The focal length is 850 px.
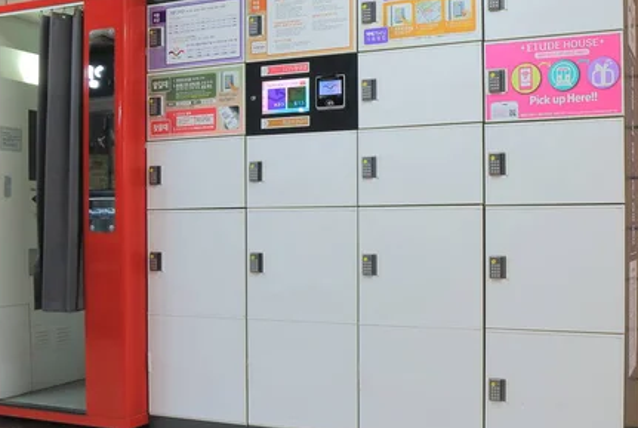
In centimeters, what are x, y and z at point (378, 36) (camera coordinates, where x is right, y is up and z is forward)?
(26, 77, 370)

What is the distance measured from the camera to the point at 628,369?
345cm

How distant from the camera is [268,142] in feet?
12.8

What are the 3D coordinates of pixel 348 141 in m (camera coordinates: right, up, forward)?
(0.13, 0.32, 3.74)

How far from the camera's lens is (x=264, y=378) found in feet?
12.7

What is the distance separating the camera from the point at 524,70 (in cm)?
348

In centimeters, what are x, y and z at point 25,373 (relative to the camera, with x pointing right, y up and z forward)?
(-161, -88, 457)

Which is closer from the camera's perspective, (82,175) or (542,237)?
(542,237)

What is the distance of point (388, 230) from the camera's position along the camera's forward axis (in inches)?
145

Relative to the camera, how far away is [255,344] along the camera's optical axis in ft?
12.8

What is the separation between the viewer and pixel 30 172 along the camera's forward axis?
4629mm

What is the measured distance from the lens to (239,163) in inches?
156

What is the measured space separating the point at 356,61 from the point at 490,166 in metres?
0.76

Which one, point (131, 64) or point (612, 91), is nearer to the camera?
point (612, 91)

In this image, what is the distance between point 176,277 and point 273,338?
1.88ft

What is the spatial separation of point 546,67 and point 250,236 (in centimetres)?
149

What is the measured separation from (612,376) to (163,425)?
208 centimetres

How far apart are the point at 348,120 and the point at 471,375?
3.96 feet

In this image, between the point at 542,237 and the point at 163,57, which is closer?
the point at 542,237

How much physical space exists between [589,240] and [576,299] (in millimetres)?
239

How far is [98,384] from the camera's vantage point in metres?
4.04
